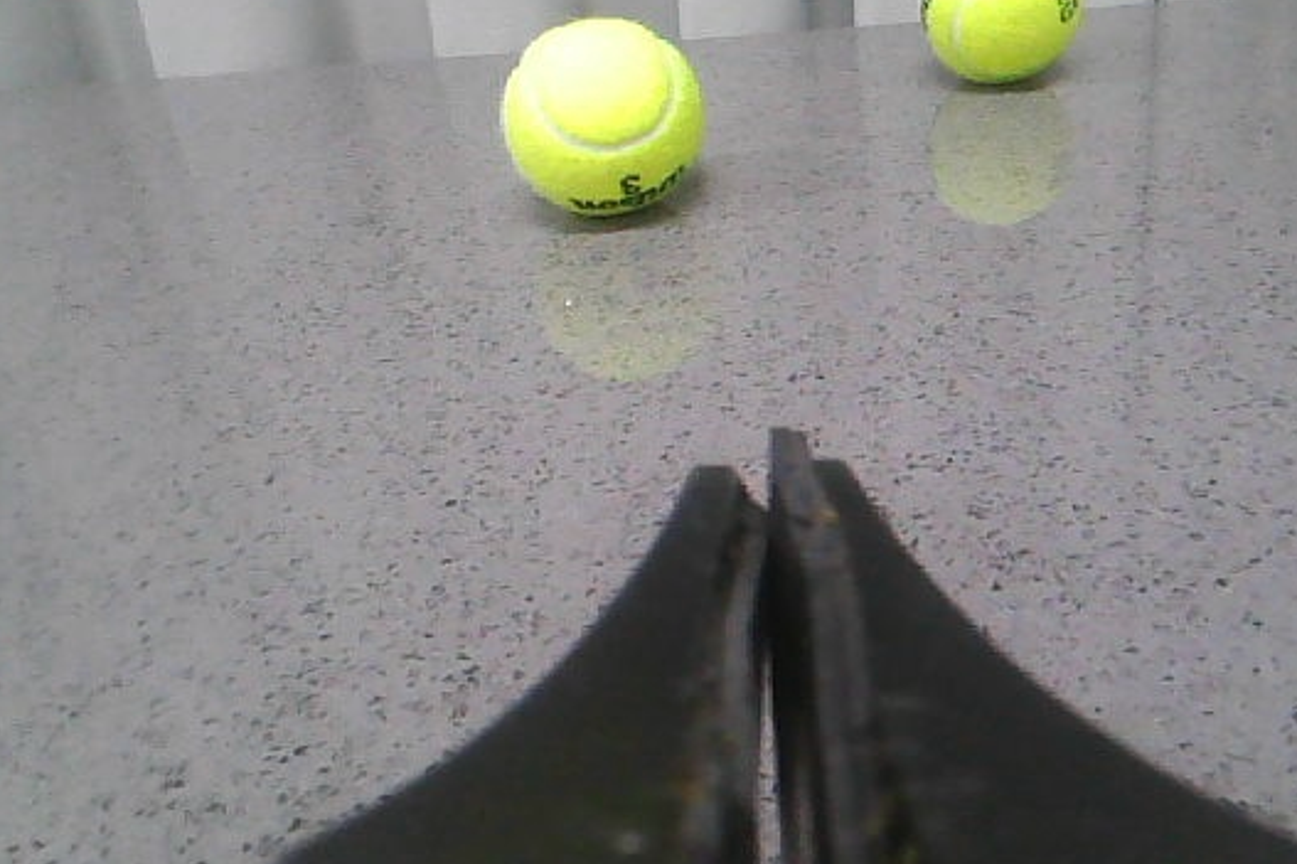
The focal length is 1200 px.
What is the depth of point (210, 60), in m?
0.66
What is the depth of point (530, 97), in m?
0.39
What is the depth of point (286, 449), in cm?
29.8
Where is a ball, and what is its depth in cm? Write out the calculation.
Pixel: (604, 112)
Edges: (503, 116), (702, 116)
Apparent size = 702 - 503 = 199 px
Real size ≈ 6.6 cm
Depth = focal length × real size / apparent size = 1200 × 6.6 / 199 = 39.8 cm
